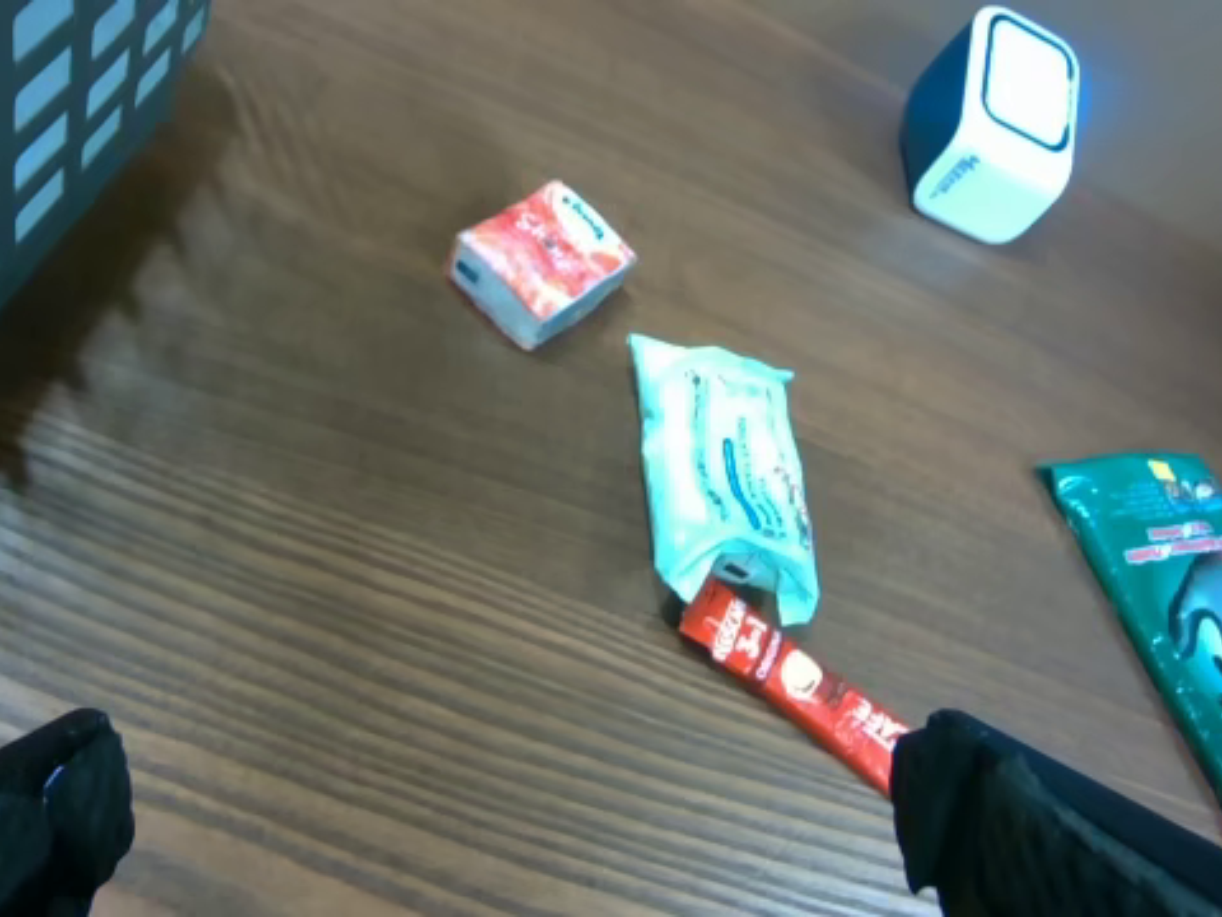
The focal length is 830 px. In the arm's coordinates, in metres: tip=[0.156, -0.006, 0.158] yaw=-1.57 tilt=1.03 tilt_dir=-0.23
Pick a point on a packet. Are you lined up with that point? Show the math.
Packet: at (716, 431)
Spot straight below the gripper: (297, 863)
Gap right in the image: about 0.139 m
Gap up in the image: about 0.162 m
Image right, in the arm's axes = (cos(yaw), sin(yaw)) = (cos(-1.57), sin(-1.57)) = (0.001, -1.000)
Image up, in the arm's axes = (-sin(yaw), cos(yaw)) = (1.000, 0.001)
Move = gap right * image right + gap up * image up = 0.139 * (0.001, -1.000) + 0.162 * (1.000, 0.001) = (0.162, -0.139) m
Goal = tip + move = (0.156, -0.006) + (0.162, -0.139) = (0.318, -0.145) m
Distance to move = sqrt(0.162^2 + (-0.139)^2) = 0.213 m
Lined up (within 0.02 m)? 0.213 >= 0.02, so no
